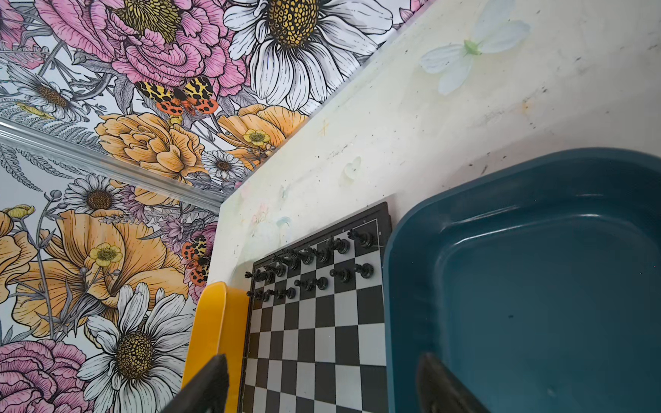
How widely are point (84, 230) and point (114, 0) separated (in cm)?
52.6

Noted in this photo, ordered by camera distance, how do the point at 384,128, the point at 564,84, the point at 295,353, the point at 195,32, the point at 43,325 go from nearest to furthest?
the point at 564,84
the point at 295,353
the point at 384,128
the point at 195,32
the point at 43,325

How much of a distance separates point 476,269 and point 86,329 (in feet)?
2.722

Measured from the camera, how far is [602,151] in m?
0.140

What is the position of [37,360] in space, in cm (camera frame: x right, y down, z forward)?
(-63.8, 31.1, 50.9)

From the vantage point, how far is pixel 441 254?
0.235m

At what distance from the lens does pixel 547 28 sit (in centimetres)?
25.0

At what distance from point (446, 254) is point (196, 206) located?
841mm

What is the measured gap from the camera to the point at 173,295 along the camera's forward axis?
72.3 cm

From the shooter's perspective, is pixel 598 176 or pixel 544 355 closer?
pixel 598 176

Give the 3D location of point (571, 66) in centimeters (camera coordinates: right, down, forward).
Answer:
(19.8, -10.7, 22.5)

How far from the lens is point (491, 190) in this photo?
18.2 centimetres

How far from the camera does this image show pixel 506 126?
247 mm

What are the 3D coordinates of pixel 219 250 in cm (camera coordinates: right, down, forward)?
(-32.7, 12.4, 73.1)

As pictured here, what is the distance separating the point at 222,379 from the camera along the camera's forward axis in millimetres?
81

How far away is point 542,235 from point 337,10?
0.403 metres

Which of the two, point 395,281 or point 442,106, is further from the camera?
point 442,106

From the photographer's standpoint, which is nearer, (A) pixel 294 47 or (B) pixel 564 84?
(B) pixel 564 84

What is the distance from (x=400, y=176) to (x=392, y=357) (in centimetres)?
19.8

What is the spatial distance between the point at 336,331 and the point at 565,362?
19.8 centimetres

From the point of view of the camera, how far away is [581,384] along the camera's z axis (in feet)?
0.515

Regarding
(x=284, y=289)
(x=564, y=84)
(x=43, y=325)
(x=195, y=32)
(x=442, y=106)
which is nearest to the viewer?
(x=564, y=84)

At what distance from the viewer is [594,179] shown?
0.156 m
